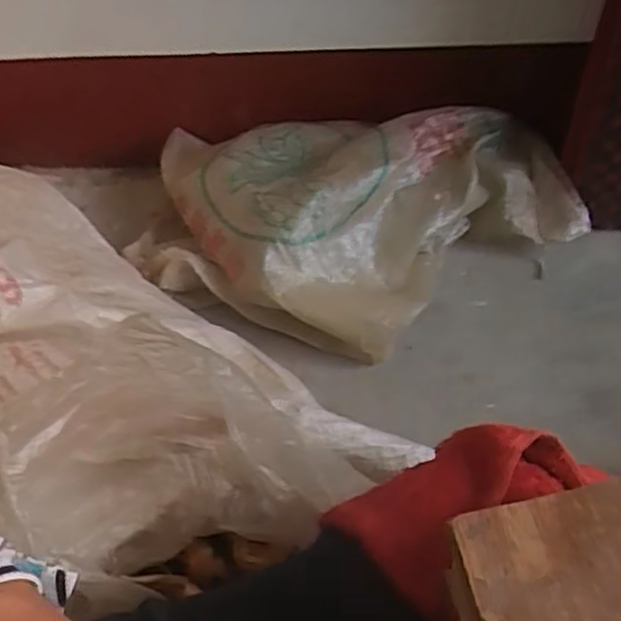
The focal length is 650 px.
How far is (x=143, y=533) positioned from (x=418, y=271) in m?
0.515

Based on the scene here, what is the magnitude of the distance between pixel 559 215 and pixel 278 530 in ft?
2.034

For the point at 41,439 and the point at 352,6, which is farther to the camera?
the point at 352,6

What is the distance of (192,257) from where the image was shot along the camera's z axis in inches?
34.69

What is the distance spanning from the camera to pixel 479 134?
3.007ft

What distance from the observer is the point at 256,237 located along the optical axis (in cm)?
82.7

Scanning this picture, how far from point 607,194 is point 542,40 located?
0.768 feet

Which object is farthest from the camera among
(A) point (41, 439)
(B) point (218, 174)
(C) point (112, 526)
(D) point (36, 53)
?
(D) point (36, 53)

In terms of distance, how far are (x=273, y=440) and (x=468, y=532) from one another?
0.220 metres

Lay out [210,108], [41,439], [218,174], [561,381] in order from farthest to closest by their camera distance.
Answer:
[210,108], [218,174], [561,381], [41,439]

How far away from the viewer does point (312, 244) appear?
2.764ft

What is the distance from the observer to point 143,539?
1.750ft

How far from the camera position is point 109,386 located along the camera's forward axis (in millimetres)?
490

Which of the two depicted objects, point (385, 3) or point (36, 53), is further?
point (36, 53)

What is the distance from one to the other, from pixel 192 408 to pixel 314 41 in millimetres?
658

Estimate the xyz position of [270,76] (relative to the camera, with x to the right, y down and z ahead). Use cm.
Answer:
(-6.6, -38.7, 107.8)

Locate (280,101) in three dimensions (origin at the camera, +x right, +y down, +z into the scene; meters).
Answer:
(-0.053, -0.365, 1.141)

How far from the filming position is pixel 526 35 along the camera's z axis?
2.963 ft

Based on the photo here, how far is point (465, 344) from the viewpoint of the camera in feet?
2.846

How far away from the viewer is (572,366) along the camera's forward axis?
0.834 meters

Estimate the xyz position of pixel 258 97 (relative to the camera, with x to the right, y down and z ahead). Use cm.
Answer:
(-9.0, -36.7, 112.8)

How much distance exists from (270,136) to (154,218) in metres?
0.262

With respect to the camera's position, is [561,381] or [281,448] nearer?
[281,448]
